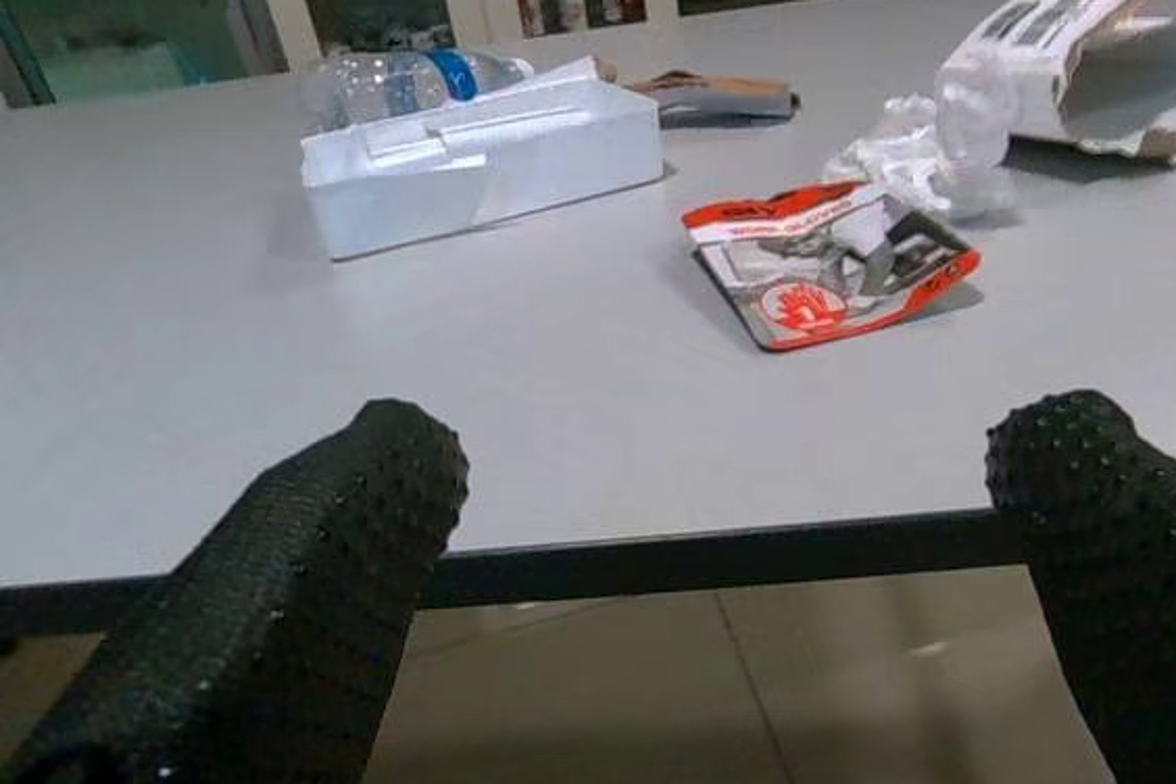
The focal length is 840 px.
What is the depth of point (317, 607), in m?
0.067
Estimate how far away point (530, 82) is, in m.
0.447
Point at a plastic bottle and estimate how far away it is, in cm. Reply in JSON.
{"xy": [355, 88], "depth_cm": 44.5}
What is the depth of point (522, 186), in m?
0.374
